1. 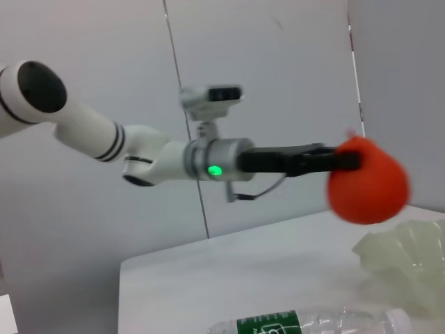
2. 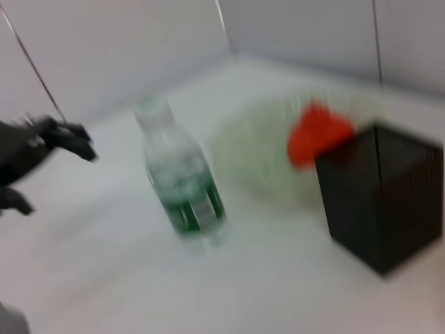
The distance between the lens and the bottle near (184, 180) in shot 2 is 393 millimeters.
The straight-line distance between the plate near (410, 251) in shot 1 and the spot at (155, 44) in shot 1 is 604 millimeters.
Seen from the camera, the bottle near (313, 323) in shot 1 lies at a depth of 366 millimeters.
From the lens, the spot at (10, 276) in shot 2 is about 518 millimeters away.
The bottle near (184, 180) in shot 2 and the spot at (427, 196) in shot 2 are 207 millimeters apart.
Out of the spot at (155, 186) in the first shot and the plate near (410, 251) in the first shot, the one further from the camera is the spot at (155, 186) in the first shot.
